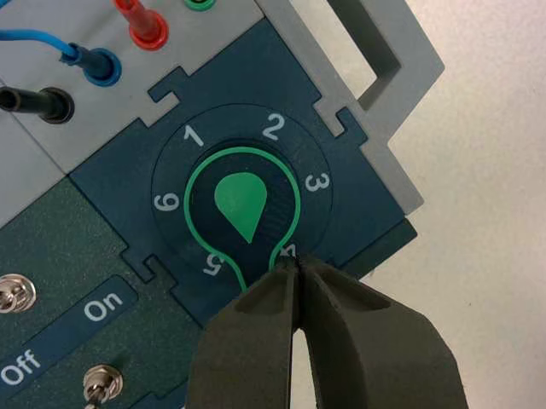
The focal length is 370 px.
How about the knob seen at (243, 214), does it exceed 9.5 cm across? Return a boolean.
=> False
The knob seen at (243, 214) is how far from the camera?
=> 13.1 cm
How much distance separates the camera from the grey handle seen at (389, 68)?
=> 15.6 cm
